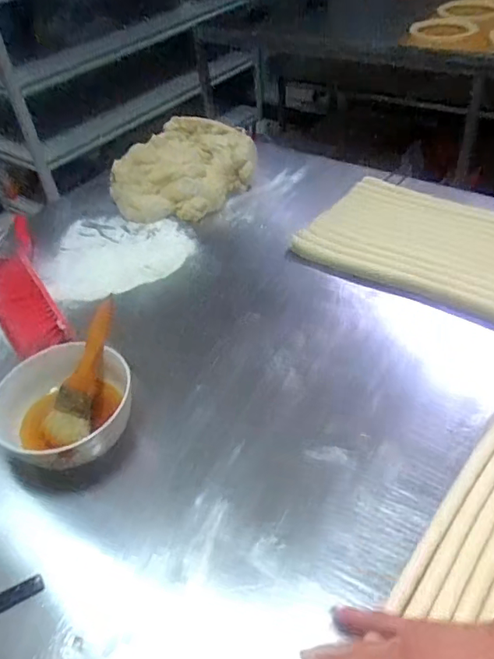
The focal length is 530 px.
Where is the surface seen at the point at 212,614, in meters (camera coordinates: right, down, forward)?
(-0.033, 0.275, 0.511)

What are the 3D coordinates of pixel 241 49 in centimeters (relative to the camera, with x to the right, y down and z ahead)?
(-2.0, -108.8, 205.7)

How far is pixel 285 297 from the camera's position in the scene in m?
0.741

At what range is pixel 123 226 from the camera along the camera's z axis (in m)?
0.946

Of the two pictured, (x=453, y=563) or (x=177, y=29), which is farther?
(x=177, y=29)

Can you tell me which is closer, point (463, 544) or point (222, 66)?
point (463, 544)

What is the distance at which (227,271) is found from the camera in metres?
0.810

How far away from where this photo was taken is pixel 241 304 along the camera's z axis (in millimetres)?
743

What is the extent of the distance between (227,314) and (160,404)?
16.3cm

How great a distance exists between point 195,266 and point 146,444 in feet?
1.020

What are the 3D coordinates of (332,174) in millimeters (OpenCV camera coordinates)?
(159, -289, 984)

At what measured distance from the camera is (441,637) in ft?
1.214

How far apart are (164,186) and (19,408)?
0.511 metres

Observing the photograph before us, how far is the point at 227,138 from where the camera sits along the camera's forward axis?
3.315 ft

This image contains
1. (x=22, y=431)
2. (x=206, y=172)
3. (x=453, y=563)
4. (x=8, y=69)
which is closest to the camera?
(x=453, y=563)

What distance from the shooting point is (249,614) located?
510 mm

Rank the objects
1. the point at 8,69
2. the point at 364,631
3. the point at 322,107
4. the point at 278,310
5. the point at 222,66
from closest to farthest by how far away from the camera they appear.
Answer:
the point at 364,631 < the point at 278,310 < the point at 8,69 < the point at 222,66 < the point at 322,107

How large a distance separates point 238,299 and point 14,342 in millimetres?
310

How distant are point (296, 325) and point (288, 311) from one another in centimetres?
2.3

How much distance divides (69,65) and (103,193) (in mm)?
918

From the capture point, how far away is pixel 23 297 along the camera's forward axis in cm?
75.0

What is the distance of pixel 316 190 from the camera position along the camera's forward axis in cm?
98.9
